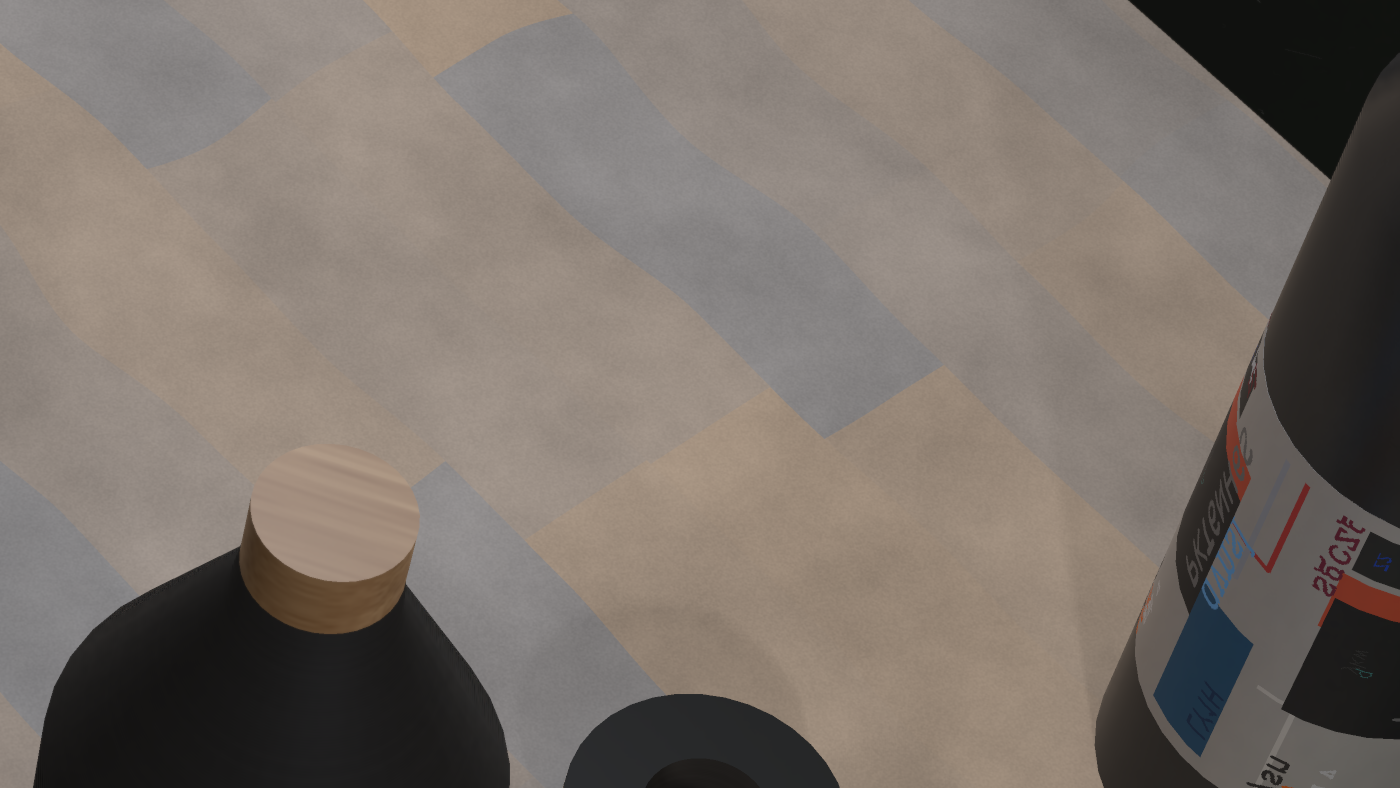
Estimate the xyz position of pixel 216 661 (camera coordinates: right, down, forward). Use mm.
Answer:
(-86, 48, 959)

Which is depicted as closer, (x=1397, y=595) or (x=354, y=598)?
(x=354, y=598)

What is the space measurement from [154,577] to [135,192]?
0.398 ft

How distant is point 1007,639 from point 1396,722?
5.22 inches

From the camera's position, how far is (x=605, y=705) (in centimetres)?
131.2

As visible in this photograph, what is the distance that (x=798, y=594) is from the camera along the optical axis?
134.4cm

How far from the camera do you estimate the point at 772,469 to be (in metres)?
1.366

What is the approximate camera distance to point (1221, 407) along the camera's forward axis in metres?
1.407

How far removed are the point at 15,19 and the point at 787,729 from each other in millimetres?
293

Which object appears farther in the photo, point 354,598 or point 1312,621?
point 1312,621

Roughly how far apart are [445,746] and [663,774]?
1.004 ft

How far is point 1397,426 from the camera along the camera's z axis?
3.838 feet

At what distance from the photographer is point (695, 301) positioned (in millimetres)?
1395

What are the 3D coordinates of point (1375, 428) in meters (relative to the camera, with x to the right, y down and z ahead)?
(0.148, 0.008, 1.174)

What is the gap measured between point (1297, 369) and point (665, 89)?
0.295m

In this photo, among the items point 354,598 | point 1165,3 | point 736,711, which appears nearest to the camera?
point 354,598

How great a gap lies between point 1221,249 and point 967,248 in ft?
0.233

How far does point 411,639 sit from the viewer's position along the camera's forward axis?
967mm

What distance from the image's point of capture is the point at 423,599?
51.99 inches

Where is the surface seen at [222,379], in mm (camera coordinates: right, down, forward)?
(-120, -4, 1350)

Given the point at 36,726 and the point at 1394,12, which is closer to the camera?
the point at 36,726

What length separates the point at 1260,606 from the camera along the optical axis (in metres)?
1.235

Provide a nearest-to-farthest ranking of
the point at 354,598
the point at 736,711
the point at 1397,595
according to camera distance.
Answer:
the point at 354,598 < the point at 1397,595 < the point at 736,711
